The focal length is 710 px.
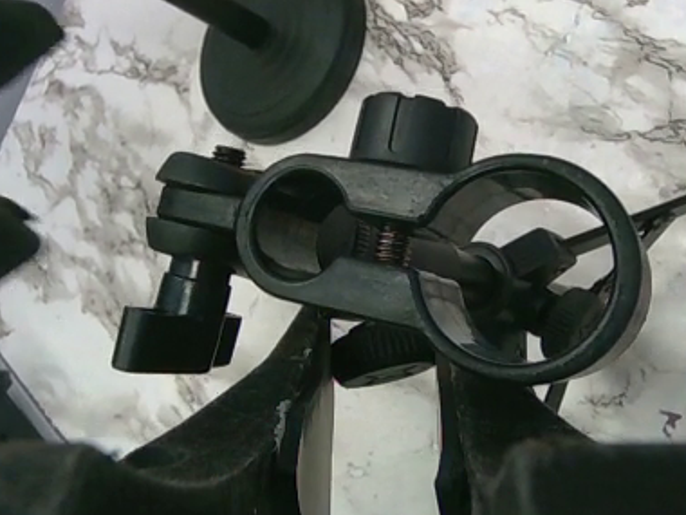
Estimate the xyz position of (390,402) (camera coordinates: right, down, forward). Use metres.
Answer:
(0.022, 0.064, 0.317)

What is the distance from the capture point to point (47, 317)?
0.49m

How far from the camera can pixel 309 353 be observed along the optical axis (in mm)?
114

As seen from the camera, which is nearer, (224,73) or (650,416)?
(650,416)

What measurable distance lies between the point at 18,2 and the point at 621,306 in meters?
0.18

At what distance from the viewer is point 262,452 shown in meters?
0.08

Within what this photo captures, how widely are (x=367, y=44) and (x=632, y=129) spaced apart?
0.487ft

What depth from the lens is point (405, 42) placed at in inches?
13.48

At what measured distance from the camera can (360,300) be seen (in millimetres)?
97

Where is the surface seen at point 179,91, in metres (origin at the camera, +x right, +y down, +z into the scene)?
(-0.100, -0.103, 0.447)

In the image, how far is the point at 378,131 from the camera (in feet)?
0.32

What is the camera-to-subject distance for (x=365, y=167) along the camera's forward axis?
96mm

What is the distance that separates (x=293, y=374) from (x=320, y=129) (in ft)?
0.91

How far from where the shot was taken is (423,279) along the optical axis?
95 mm

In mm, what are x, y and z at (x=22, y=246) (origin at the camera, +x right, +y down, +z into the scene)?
(-54, -2, 125)

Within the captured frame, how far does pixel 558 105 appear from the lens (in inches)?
11.30

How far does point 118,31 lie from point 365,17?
8.58 inches

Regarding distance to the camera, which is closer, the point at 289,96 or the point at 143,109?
the point at 289,96

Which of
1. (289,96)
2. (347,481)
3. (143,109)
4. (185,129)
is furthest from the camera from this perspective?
(143,109)

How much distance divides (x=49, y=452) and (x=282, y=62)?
35.1 centimetres

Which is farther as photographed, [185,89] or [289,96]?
[185,89]

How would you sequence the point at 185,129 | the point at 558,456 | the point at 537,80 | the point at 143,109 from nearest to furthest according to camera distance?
the point at 558,456 → the point at 537,80 → the point at 185,129 → the point at 143,109

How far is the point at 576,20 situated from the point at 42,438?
404 millimetres
